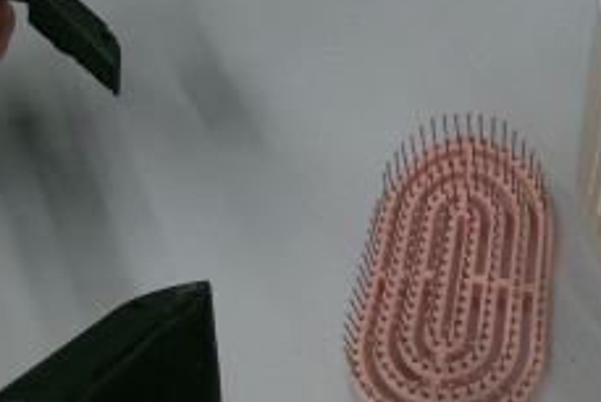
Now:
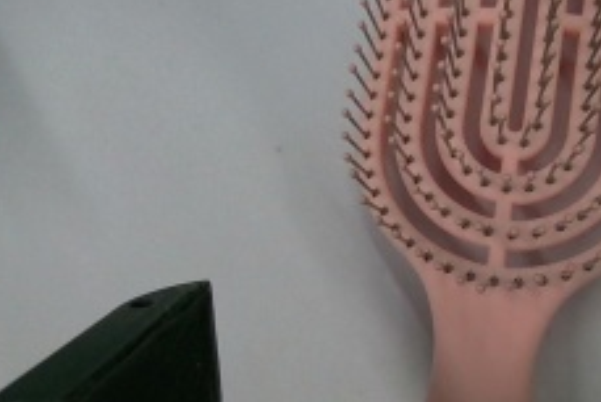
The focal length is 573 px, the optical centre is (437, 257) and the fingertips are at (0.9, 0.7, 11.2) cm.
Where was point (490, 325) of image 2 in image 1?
out of view
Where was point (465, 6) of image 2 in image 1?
[417, 269]
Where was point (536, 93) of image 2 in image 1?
[456, 316]
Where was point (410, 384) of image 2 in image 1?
out of view
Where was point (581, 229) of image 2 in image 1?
[483, 394]
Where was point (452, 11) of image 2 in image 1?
[408, 272]
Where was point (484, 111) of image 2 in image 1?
[426, 326]
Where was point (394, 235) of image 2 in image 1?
[369, 397]
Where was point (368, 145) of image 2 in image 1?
[356, 346]
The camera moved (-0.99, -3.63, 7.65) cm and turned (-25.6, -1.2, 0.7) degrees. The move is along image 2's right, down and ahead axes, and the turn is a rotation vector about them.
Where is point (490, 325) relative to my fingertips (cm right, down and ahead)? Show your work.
Same point in image 1: out of view, so can't triangulate
Depth ≈ 11.4 cm
Right of the camera = (x − centre x) × depth / focal length = (490 − 437) × 11.4 / 573 = 1.1 cm
Down from the camera = (y − centre y) × depth / focal length = (325 − 257) × 11.4 / 573 = 1.4 cm
From the fingertips = (right, down, depth) − fingertips = (1.1, 1.4, 11.4) − (0.9, 0.7, 11.2) = (0.2, 0.7, 0.2) cm
Is that point where the fingertips would close? yes
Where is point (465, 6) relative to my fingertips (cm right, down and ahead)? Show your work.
Same point in image 1: (417, 269)
Lens distortion: small
With the camera's turn undone = (417, 269) rotated by (25.6, 1.2, -0.7) degrees = (426, -3)
Disparity in x = 426 − 465 = -39 px
Pixels from centre = 426 − 437 = -11 px
Depth = (focal length × move right − pixels from centre × move ahead) / disparity = (573 × (-0.99) − (-11) × 7.65) / (-39) = (-567.27 − (-84.15)) / (-39) = -483.12 / (-39) = 12.4 cm
Right of the camera = (x − centre x) × depth / focal length = (465 − 437) × 12.4 / 573 = 0.6 cm
Down from the camera = (y − centre y) × depth / focal length = (6 − 257) × 12.4 / 573 = -5.4 cm
From the fingertips = (right, down, depth) − fingertips = (0.6, -5.4, 12.4) − (0.9, 0.7, 11.2) = (-0.3, -6.1, 1.2) cm
Is that point where the fingertips would close? no
